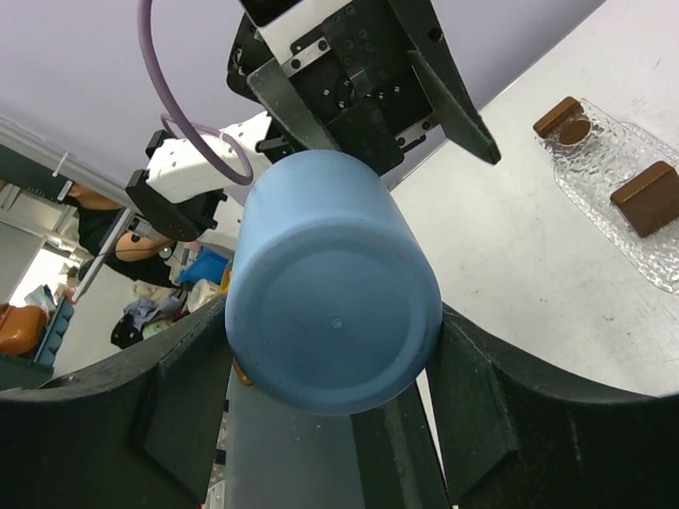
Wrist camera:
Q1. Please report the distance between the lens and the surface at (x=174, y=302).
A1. The depth is 262.1 cm.

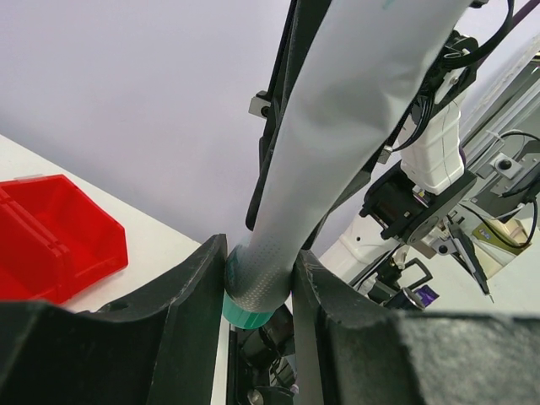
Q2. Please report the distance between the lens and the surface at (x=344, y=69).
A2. The depth is 7.1 cm.

